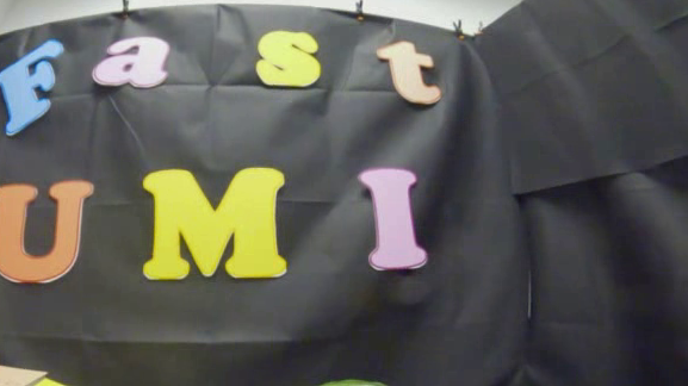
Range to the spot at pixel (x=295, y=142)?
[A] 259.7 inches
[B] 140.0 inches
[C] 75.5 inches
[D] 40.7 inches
D

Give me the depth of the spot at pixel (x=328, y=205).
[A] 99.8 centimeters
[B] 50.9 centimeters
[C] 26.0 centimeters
A

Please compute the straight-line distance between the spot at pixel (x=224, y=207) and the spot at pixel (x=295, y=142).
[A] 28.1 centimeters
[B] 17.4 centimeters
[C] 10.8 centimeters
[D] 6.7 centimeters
A

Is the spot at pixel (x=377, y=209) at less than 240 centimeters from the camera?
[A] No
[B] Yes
B

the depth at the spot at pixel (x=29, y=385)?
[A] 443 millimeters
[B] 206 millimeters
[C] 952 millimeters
A

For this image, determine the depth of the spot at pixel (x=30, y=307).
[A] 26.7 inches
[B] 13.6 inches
A

